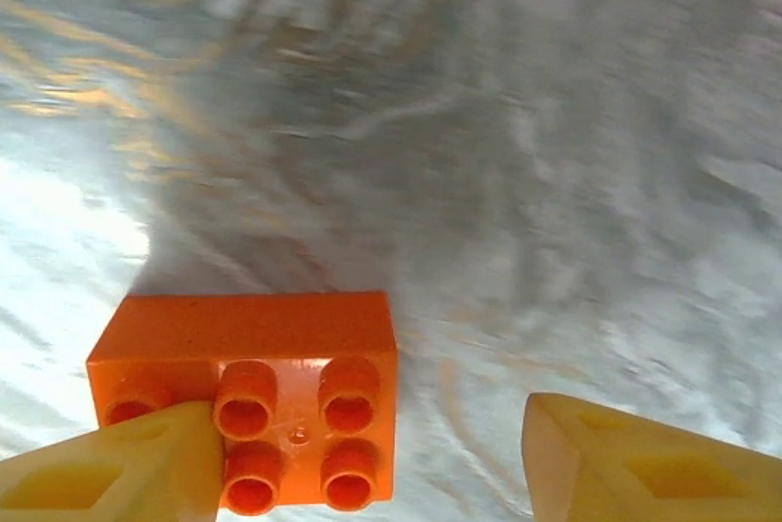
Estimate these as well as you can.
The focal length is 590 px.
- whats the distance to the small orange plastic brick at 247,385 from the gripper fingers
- 2.2 centimetres.
